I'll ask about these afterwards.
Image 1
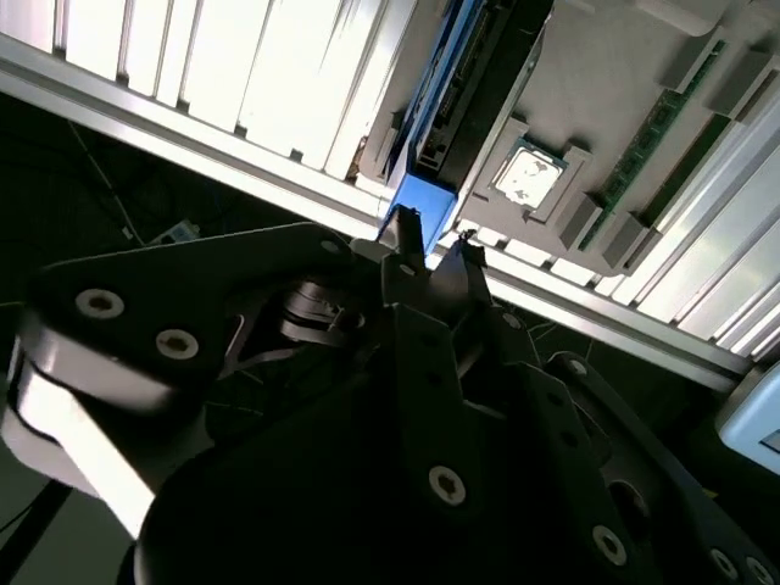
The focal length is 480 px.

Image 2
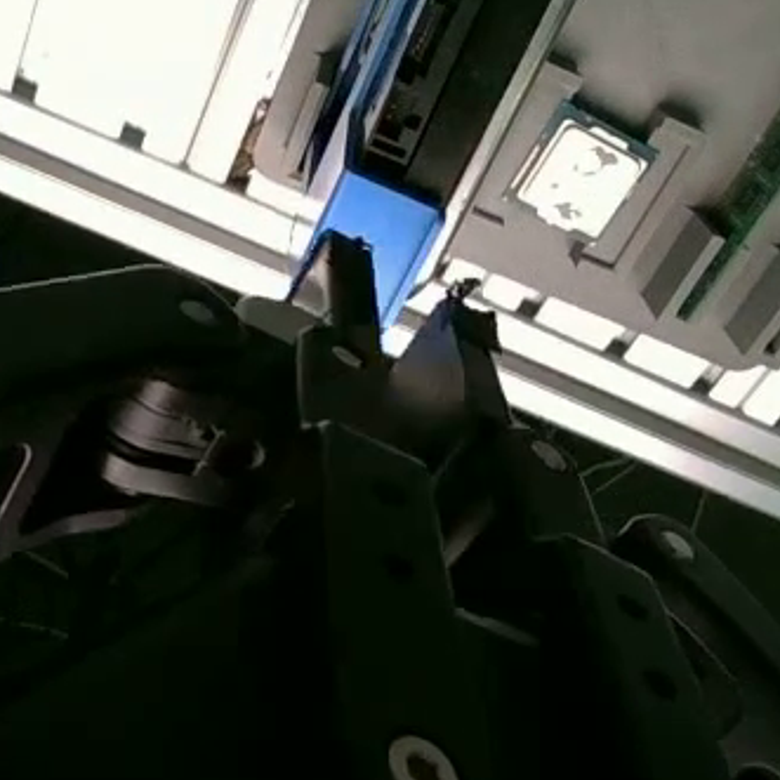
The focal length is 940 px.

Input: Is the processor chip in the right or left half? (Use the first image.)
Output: right
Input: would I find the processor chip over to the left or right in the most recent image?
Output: right
